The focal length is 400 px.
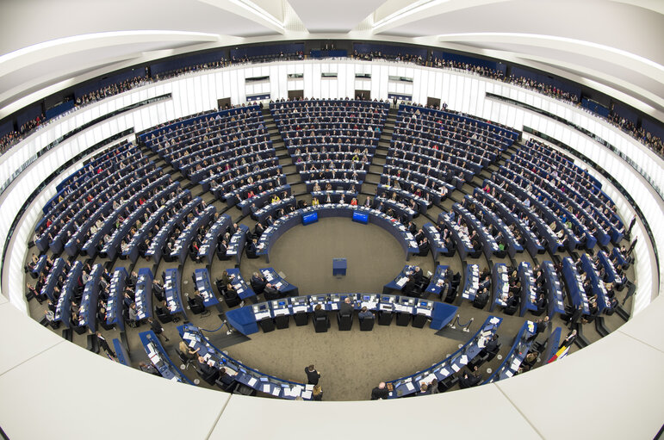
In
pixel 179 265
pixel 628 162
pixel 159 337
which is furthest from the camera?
pixel 628 162

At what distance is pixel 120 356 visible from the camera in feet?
40.2

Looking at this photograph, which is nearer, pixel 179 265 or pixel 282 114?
pixel 179 265

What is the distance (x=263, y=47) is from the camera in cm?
3272

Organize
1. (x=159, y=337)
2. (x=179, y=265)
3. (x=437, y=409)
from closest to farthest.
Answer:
(x=437, y=409) → (x=159, y=337) → (x=179, y=265)

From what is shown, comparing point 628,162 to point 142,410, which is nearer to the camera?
point 142,410

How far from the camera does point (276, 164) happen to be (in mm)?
24125

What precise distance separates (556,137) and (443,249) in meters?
13.5

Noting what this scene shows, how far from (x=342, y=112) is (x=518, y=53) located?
40.3 feet

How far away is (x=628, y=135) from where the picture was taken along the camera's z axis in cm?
2000

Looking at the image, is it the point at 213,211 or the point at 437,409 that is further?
the point at 213,211

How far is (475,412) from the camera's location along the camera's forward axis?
2443 mm

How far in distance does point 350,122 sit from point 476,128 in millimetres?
8434

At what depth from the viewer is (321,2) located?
53.4ft

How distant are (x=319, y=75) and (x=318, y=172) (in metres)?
14.3

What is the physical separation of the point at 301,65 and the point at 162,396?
108 feet

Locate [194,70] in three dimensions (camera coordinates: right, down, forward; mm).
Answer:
(-10451, -11365, 30344)

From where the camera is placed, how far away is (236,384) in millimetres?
12008

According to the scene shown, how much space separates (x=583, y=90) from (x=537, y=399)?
88.5 feet

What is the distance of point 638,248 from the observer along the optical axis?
17.3 m

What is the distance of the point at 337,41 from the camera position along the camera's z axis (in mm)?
33156

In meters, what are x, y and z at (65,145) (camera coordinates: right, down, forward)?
(-14.59, -4.05, 21.86)

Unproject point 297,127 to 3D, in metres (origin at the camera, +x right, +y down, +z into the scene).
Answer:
(-2.36, -6.32, 27.42)
